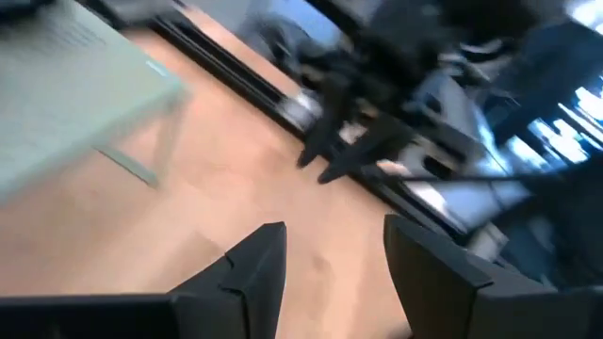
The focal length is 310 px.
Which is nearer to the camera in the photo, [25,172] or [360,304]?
[25,172]

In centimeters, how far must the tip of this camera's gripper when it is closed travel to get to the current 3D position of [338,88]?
16.4

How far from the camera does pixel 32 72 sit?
20.3cm

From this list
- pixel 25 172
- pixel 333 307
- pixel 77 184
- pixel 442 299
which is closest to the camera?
pixel 442 299

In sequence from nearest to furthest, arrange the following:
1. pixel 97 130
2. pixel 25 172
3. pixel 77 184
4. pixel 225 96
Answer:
pixel 25 172
pixel 97 130
pixel 77 184
pixel 225 96

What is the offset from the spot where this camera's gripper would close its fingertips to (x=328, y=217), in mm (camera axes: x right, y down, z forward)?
(30, 53, 384)

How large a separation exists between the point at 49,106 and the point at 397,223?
22.5 centimetres

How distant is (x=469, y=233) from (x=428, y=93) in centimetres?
46.4

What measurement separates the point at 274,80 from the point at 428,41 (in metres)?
0.477

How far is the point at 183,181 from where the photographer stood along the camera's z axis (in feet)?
1.293

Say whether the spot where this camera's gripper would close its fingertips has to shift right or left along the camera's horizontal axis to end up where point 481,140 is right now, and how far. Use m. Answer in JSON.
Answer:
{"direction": "right", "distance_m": 0.119}

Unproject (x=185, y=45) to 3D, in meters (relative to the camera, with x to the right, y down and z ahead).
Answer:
(-0.218, -0.234, 0.558)

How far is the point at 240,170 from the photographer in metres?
0.458

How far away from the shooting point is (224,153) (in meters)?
0.462

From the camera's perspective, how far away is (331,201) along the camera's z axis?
520 mm

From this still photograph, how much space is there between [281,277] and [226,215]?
317mm

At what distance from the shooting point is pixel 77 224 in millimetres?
298

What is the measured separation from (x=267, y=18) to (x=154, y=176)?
63.61 inches

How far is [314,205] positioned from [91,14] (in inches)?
14.20

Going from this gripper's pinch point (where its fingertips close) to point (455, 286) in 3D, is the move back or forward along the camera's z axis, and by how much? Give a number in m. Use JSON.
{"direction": "back", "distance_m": 0.046}

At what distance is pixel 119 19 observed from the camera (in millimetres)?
501

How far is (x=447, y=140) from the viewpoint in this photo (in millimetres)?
234

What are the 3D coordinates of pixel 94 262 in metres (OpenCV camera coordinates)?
(-0.198, 0.085, 0.286)

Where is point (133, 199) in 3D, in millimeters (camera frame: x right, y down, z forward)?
(-193, 30, 344)

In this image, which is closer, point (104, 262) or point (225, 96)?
point (104, 262)

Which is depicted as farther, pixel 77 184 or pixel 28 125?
pixel 77 184

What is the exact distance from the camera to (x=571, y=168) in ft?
1.544
